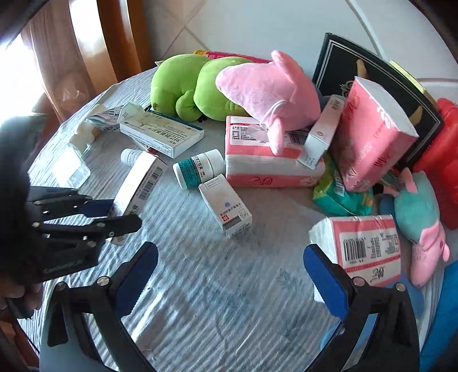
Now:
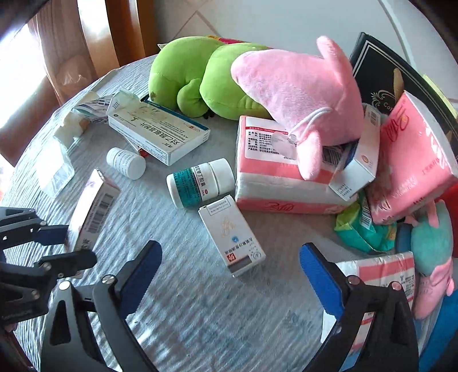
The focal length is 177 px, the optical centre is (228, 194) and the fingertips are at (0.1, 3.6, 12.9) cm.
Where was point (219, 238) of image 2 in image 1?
[215, 205]
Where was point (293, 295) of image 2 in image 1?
[282, 254]
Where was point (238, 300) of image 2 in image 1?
[235, 259]
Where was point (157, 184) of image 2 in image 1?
[164, 174]
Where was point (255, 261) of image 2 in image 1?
[244, 219]
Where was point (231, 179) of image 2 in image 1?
[222, 163]
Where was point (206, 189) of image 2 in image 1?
[204, 172]
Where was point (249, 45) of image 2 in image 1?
[230, 59]
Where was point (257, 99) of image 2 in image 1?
[236, 101]
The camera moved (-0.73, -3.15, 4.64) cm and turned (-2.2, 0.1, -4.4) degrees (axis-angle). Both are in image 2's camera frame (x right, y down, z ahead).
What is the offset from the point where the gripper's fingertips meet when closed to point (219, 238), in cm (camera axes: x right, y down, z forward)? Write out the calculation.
In image 1: (215, 205)
Lens distortion: small
Corrected for the turn = (215, 205) rotated by (2.2, -0.1, 4.4) degrees = (214, 197)
Parallax in y = 197 - 238 = -41 px
Pixels from centre = 197 - 194 = 3 px
Depth = (focal length * move down - pixels from centre * move ahead) / parallax = (177 * (-3.15) - 3 * 4.64) / (-41) = (-557.55 - 13.92) / (-41) = -571.47 / (-41) = 13.9 cm
Right of the camera = (x - centre x) * depth / focal length = (219 - 228) * 13.9 / 177 = -0.7 cm
Down from the camera = (y - centre y) * depth / focal length = (238 - 194) * 13.9 / 177 = 3.5 cm
Offset = (right, down, depth) - fingertips = (-0.7, 3.5, 13.9) - (0.1, 3.6, 12.9) = (-0.8, -0.1, 1.0) cm
Is that point where the fingertips would close? maybe
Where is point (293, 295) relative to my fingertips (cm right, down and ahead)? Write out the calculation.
In image 1: (282, 254)
Lens distortion: too large to triangulate
Depth: about 14.1 cm
Right of the camera: about 6.2 cm
Down from the camera: about 9.7 cm
Offset = (right, down, depth) - fingertips = (6.2, 9.7, 14.1) - (0.1, 3.6, 12.9) = (6.1, 6.1, 1.2) cm
Is that point where the fingertips would close? no
